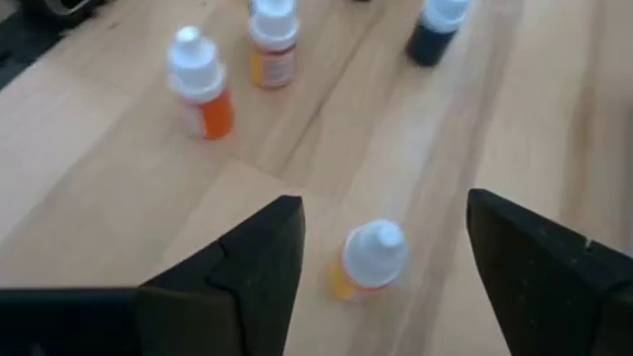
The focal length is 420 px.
Suppose I flip the picture like a mirror. Where does the small bottle located at (440,18) land relative to the round white cap located at (195,66): right or left? Left
To push the round white cap located at (195,66) off the nearer of the photo's left and right edges, which side of it do I poke, right or left? Right
Once the photo is flipped top to bottom, which side of the frame holds the small bottle located at (440,18), right or left? Right
